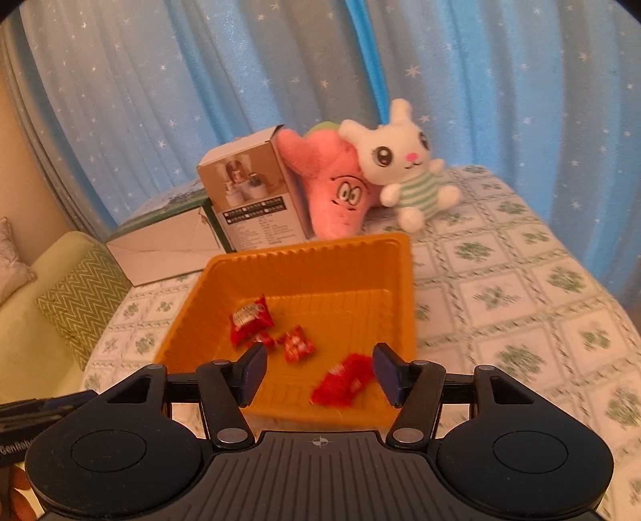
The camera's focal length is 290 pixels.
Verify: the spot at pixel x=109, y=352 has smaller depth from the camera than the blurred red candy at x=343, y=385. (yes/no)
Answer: no
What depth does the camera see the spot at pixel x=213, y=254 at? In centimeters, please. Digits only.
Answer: 50.8
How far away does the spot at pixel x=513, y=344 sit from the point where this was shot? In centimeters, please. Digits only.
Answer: 25.3
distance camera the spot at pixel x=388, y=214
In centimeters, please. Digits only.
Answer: 49.0
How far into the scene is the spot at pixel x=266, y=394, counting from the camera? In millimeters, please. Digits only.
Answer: 299
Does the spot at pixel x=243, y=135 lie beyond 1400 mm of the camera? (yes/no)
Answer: no
